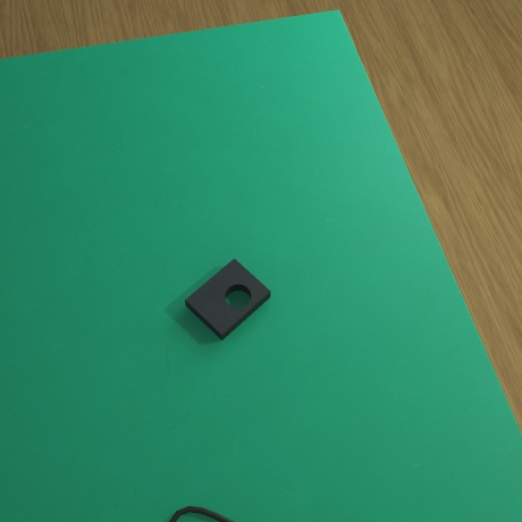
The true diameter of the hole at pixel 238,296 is 2.7 cm.
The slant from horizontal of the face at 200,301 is 0°.
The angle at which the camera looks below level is 61°.
